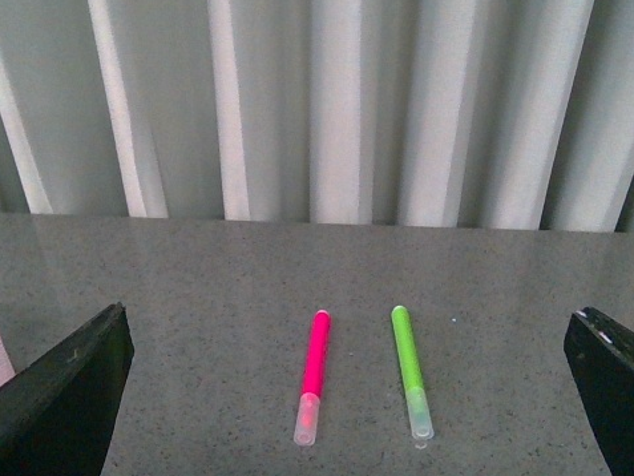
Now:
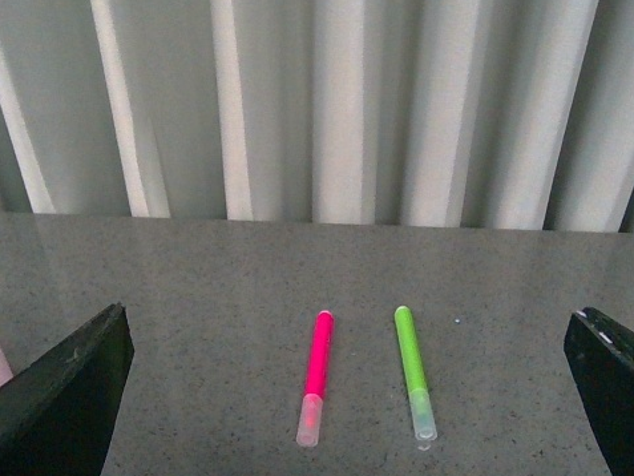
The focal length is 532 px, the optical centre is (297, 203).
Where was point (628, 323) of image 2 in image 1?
[625, 323]
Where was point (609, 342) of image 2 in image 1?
on the gripper
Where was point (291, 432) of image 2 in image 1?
[288, 431]
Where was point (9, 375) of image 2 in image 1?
[11, 374]
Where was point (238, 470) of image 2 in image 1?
[236, 468]
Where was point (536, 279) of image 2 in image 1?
[532, 279]
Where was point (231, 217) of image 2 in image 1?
[229, 217]
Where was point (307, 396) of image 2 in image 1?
[304, 396]
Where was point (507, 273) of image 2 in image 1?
[503, 272]
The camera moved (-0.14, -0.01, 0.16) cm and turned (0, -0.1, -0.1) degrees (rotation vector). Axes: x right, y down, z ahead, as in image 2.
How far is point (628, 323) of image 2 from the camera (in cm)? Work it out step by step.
In image 1: (625, 323)
Lens distortion: small
With the camera's turn undone = (625, 323) rotated by (0, 0.1, 0.1) degrees = (626, 324)
Disparity in x = 626 - 628 = -2 px, too small to triangulate
Depth by eye ~ 49.1 cm
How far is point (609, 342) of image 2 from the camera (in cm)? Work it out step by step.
In image 1: it moves with the camera, so can't triangulate
Depth by eye ~ 8.7 cm
